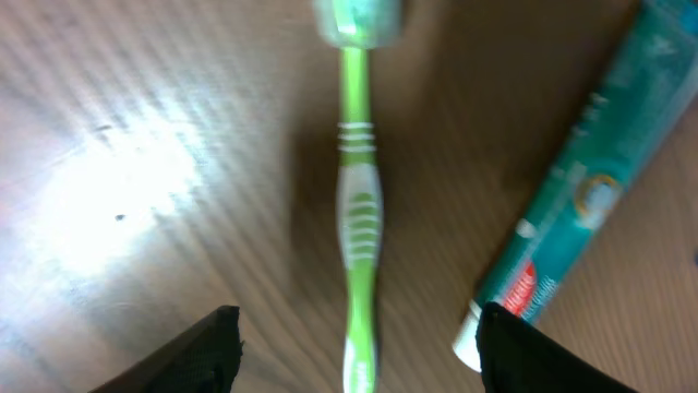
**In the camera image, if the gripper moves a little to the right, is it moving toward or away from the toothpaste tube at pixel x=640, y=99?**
Toward.

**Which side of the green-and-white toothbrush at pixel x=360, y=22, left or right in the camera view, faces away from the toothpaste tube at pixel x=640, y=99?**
Left.

